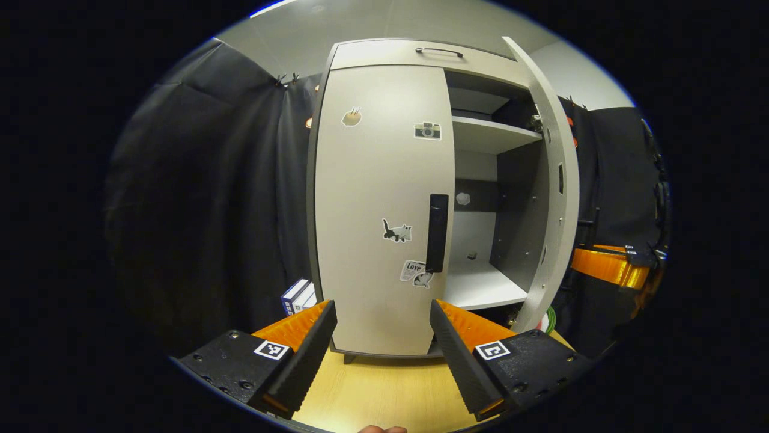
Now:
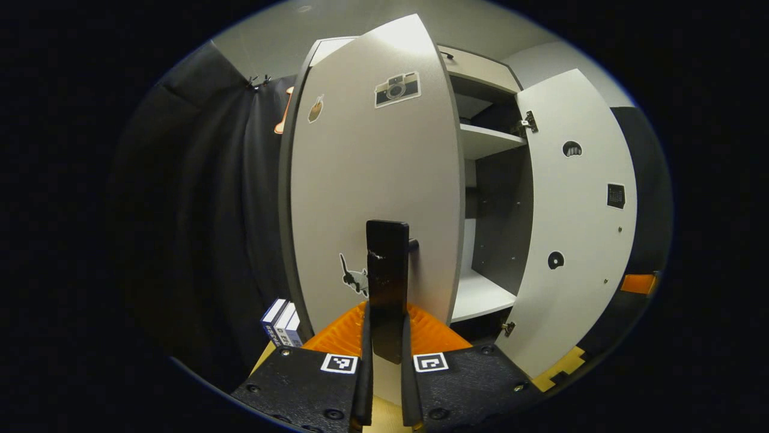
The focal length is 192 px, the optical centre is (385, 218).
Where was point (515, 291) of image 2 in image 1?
[527, 286]
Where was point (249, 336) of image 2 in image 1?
[266, 311]
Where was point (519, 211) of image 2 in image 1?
[534, 206]
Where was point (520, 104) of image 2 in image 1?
[534, 99]
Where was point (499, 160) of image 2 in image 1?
[517, 155]
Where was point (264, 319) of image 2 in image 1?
[285, 296]
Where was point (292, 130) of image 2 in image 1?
[318, 127]
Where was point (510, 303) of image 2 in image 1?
[521, 298]
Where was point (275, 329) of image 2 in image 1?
[293, 306]
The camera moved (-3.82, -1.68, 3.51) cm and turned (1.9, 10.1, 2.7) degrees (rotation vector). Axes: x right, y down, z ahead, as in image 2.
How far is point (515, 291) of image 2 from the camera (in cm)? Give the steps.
Same point in image 1: (527, 286)
Lens distortion: too large to triangulate
Estimated depth ≈ 38.7 cm
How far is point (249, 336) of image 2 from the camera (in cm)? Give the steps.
Same point in image 1: (266, 311)
Lens distortion: too large to triangulate
Estimated depth ≈ 50.3 cm
